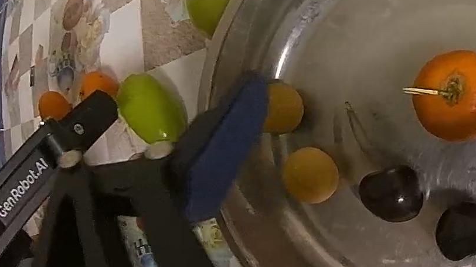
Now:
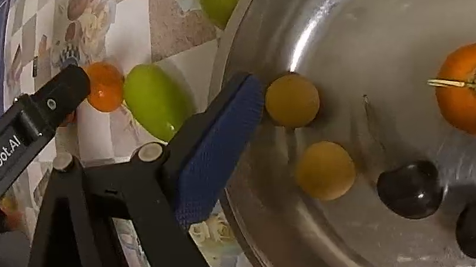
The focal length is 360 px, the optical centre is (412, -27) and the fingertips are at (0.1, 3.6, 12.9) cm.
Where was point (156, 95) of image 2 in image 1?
[149, 102]
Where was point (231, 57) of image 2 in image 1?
[218, 66]
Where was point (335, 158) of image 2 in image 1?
[319, 163]
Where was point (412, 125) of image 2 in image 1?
[394, 130]
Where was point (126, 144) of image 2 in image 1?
[121, 149]
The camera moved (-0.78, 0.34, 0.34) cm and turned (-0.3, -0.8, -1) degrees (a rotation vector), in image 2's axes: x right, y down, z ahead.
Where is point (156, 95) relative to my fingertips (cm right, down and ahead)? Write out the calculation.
Same point in image 1: (149, 102)
Lens distortion: too large to triangulate
Depth: about 15.1 cm
Right of the camera: about -13.9 cm
Down from the camera: about 6.6 cm
From the fingertips = (right, down, depth) - fingertips = (-13.9, 6.6, 15.1) - (0.1, 3.6, 12.9) = (-14.0, 3.0, 2.2) cm
Between the fingers? no
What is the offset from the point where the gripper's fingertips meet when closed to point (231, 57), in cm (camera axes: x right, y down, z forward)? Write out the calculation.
Same point in image 1: (218, 66)
Lens distortion: too large to triangulate
Depth: about 14.7 cm
Right of the camera: about -8.3 cm
Down from the camera: about 3.9 cm
From the fingertips = (right, down, depth) - fingertips = (-8.3, 3.9, 14.7) - (0.1, 3.6, 12.9) = (-8.4, 0.3, 1.8) cm
Between the fingers? no
